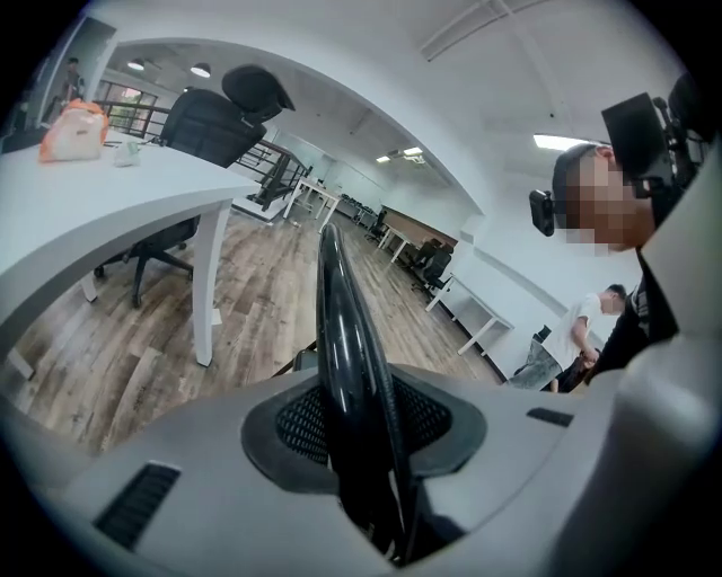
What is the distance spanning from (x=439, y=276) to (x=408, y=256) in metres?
1.414

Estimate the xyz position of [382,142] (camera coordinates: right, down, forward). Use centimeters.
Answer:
(81.7, -500.6, 495.7)

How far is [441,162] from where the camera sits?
2248 millimetres

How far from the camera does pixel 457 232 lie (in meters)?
3.680

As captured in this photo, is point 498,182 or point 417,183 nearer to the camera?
point 498,182

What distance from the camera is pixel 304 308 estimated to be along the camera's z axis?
1.272 m

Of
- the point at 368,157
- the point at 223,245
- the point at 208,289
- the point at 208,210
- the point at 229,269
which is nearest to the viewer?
the point at 208,210

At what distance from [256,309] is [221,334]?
0.292m

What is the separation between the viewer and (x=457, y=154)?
2.201m

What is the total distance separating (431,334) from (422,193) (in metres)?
4.852

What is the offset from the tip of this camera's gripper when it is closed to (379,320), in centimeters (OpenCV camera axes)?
(19.6, 33.5, 161.8)

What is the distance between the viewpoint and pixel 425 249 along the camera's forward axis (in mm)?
3876

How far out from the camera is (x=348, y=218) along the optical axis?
607.3 centimetres

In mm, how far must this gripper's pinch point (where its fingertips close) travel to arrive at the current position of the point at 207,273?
497

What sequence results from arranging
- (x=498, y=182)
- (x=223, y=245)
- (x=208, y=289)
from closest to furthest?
(x=208, y=289)
(x=223, y=245)
(x=498, y=182)

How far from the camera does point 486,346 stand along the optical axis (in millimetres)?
2443

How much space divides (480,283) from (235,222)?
13.523ft

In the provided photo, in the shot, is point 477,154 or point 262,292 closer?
point 262,292

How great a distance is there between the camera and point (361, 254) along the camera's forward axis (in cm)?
354.9

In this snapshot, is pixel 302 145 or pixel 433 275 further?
pixel 302 145

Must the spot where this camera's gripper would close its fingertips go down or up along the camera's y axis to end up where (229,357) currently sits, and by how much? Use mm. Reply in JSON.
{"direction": "down", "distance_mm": 310}

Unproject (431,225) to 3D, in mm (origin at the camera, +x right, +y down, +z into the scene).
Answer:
(2030, -1636, 4463)

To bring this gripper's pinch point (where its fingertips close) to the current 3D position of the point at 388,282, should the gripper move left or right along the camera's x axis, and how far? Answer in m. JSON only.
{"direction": "right", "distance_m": 0.498}

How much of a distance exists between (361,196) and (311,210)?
219.6 cm

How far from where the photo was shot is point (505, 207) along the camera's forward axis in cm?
262.6

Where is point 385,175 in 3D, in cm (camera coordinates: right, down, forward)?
(92.5, -396.4, 554.4)

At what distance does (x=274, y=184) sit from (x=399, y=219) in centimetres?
461.7
